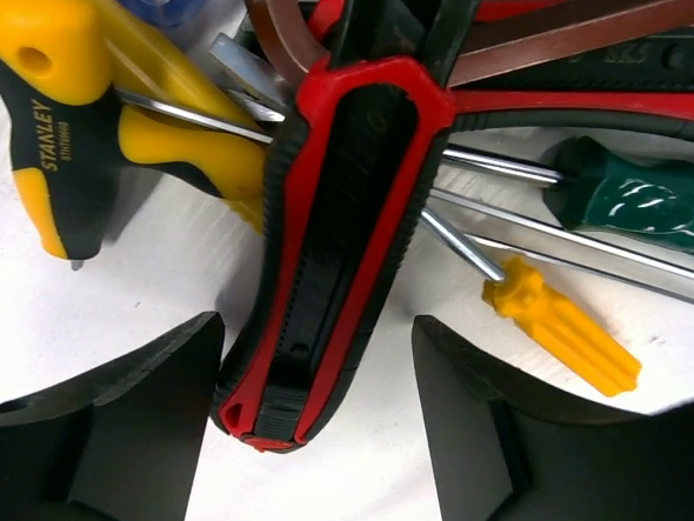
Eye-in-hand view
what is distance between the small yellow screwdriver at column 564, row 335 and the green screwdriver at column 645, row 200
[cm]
4.5 cm
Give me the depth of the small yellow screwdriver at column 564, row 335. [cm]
13.7 cm
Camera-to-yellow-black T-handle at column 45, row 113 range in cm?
8.4 cm
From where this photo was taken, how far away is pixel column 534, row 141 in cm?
12.7 cm
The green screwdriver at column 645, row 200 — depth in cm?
11.3 cm
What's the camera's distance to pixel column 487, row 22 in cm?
9.2 cm
